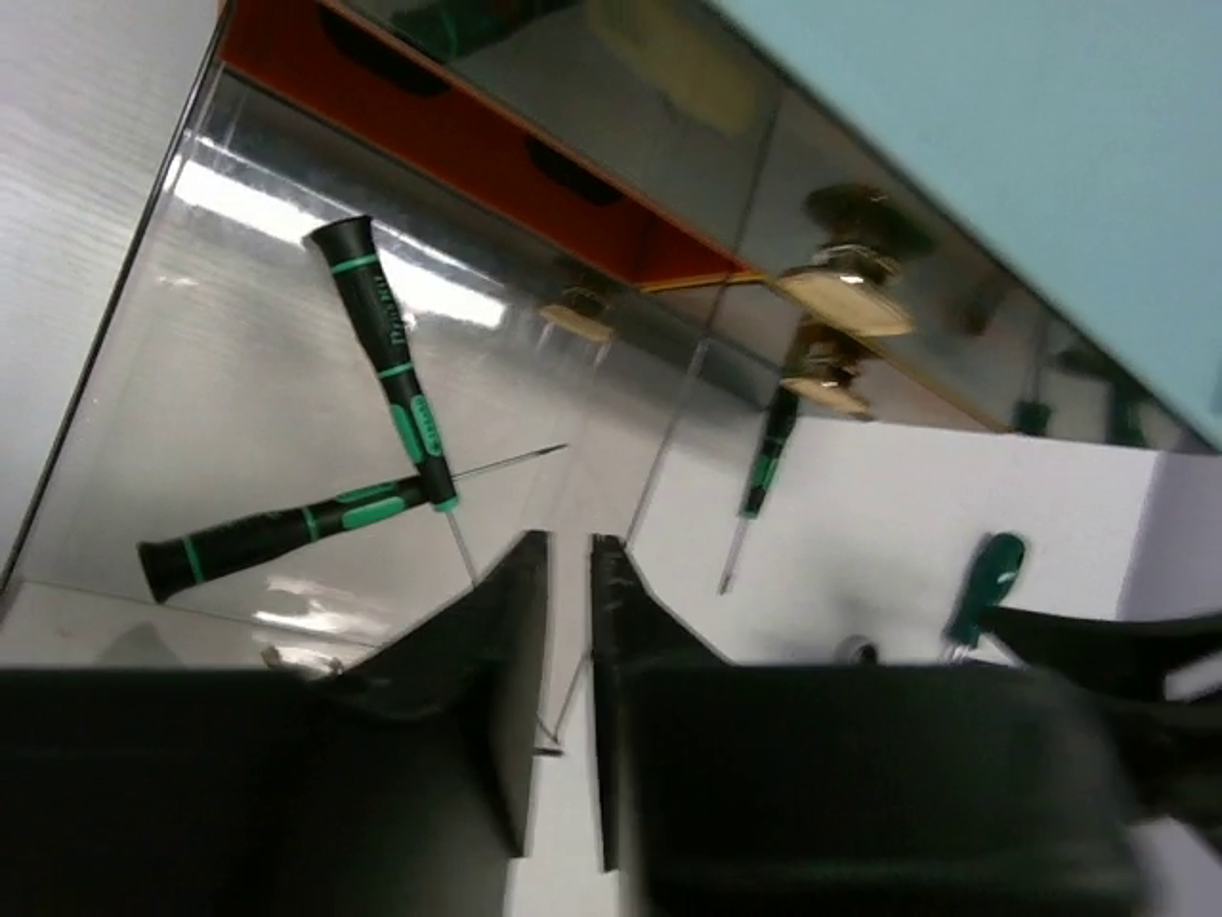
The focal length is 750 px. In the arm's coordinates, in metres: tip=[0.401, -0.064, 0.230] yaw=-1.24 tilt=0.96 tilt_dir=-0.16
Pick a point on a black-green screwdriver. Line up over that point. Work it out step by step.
Black-green screwdriver: at (235, 545)
Where the gripper would land: (380, 491)
Error right in the picture ≈ -0.046 m
Error up in the picture ≈ -0.014 m
Picture right, in the arm's axes = (cos(yaw), sin(yaw)) = (cos(-1.24), sin(-1.24)) = (0.325, -0.946)
Picture up, in the arm's axes = (-sin(yaw), cos(yaw)) = (0.946, 0.325)
Move = error right * picture right + error up * picture up = -0.046 * (0.325, -0.946) + (-0.014) * (0.946, 0.325) = (-0.028, 0.039) m
New position = tip + move = (0.401, -0.064) + (-0.028, 0.039) = (0.373, -0.025) m
Distance to move = sqrt((-0.028)^2 + 0.039^2) = 0.048 m
Lined up to begin with (within 0.02 m)? 0.048 >= 0.02, so no
